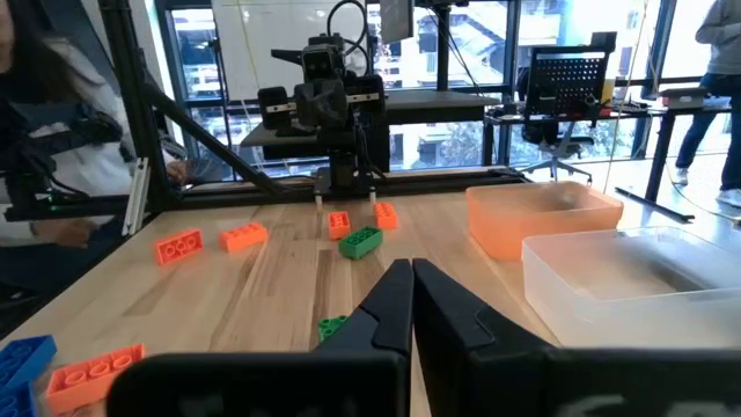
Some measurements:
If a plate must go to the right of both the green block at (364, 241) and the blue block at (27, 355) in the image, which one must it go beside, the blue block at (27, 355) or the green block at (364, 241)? the green block
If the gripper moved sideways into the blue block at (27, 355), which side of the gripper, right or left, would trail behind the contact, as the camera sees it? right
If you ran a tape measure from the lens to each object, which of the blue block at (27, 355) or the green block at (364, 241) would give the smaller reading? the blue block
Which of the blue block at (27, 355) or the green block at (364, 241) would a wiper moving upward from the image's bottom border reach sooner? the blue block
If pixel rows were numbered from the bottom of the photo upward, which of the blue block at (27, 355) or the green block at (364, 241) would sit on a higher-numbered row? the green block
